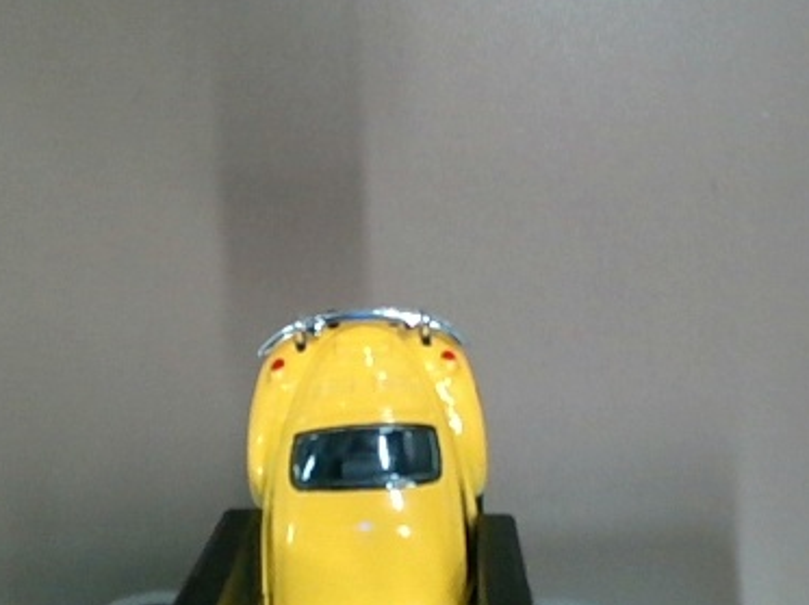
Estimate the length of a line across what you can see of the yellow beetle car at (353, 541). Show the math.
True size ≈ 3.6 cm
Edges: (263, 541), (469, 541)
Size in the image = 469 - 263 = 206 px
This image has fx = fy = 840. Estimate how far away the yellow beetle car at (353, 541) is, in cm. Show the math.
Depth = focal length * true size / size in the image = 840 * 3.6 / 206 = 14.7 cm
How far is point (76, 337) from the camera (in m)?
0.29
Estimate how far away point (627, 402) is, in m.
0.30
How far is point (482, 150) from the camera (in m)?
0.29
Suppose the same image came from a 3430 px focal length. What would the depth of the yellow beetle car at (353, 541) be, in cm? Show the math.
Depth = focal length * true size / size in the image = 3430 * 3.6 / 206 = 59.9 cm
